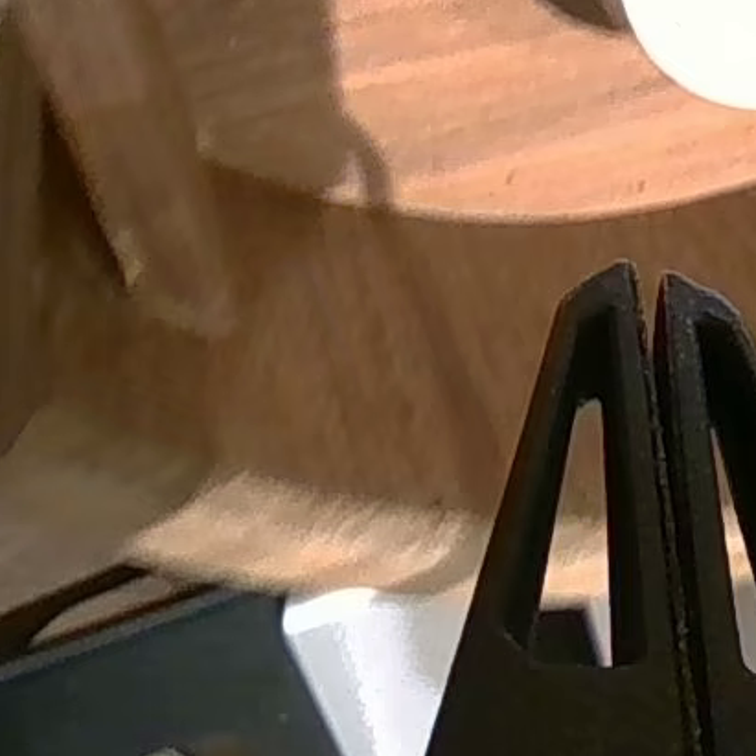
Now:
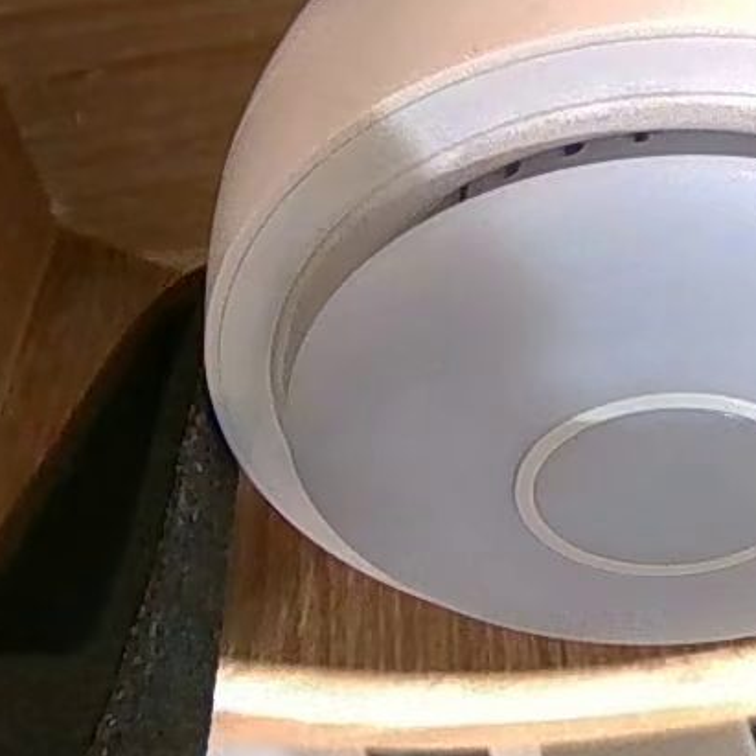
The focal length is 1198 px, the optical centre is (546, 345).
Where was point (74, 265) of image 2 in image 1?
[231, 191]
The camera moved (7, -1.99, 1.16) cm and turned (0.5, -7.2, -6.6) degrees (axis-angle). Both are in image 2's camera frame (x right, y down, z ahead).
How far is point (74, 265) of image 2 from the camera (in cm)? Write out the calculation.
Same point in image 1: (231, 191)
Lens distortion: small
Without the rotation = (231, 191) rotated by (-0.5, 7.2, 6.6) degrees = (406, 179)
Shift in x = 406 − 74 = 332 px
Pixels from centre = 406 − 546 = -140 px
Depth = (focal length × move right − pixels from centre × move ahead) ÷ shift = (1198 × 7 − (-140) × 1.16) ÷ 332 = (8386 − (-162.4)) ÷ 332 = 8548.4 ÷ 332 = 25.7 cm
